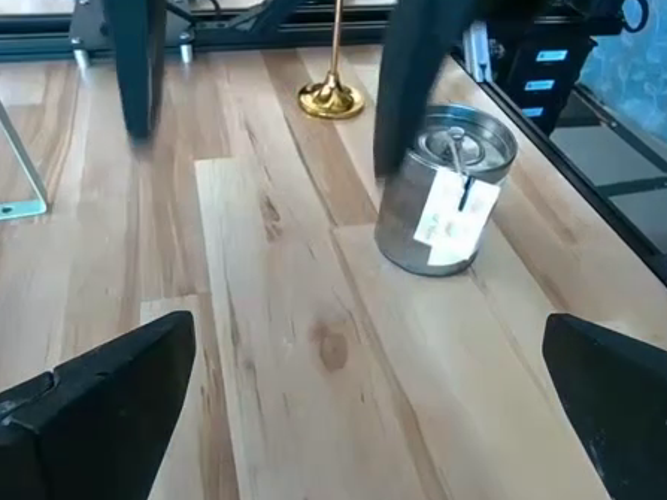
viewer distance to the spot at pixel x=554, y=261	36.0 cm
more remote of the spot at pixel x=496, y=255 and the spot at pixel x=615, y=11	the spot at pixel x=615, y=11
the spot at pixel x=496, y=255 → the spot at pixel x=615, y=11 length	52.9 cm
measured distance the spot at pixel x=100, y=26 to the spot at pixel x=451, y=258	46.3 cm
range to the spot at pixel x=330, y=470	24.2 cm
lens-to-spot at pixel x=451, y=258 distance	32.0 cm
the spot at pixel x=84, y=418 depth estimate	6.5 cm
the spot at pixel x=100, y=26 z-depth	52.7 cm
